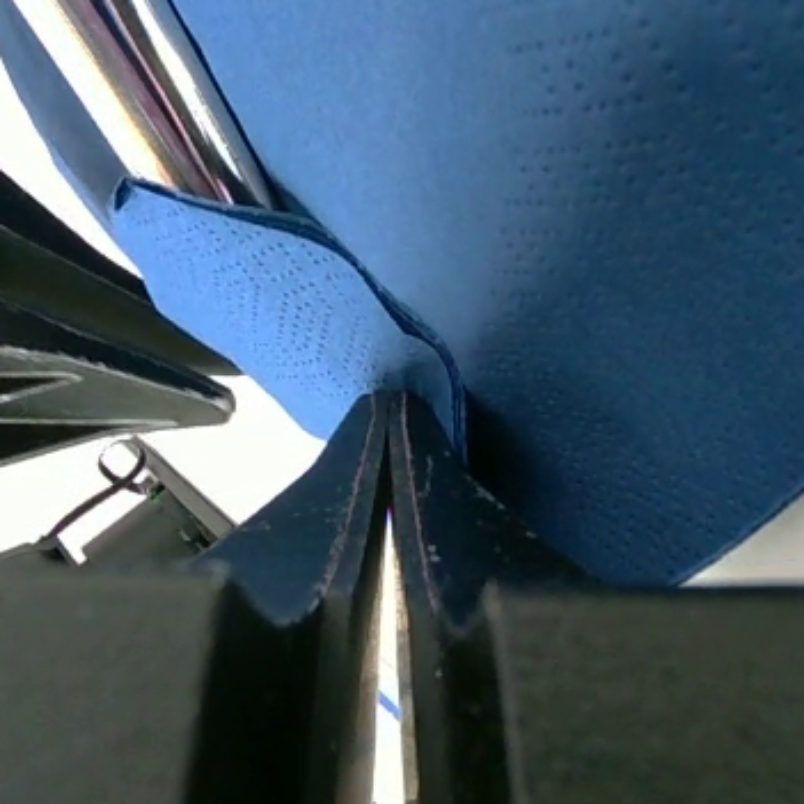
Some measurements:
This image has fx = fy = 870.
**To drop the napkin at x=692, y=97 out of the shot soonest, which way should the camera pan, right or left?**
Left

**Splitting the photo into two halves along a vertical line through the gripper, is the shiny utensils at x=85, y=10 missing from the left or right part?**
Right

